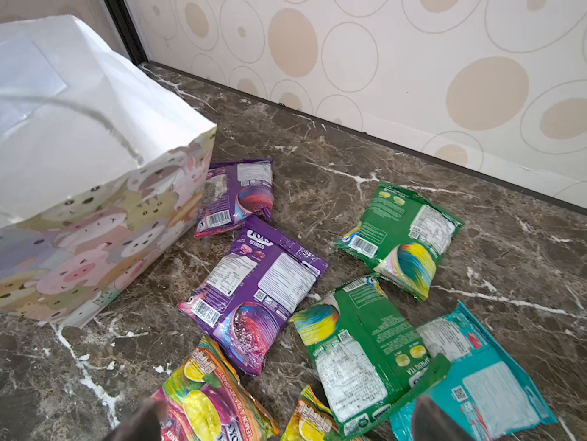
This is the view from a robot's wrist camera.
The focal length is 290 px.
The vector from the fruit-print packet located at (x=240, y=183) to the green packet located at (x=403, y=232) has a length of 25 centimeters.
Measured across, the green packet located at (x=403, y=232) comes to 12 centimeters.
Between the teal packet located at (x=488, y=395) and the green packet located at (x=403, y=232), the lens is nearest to the teal packet.
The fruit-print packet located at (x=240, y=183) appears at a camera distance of 44 centimeters.
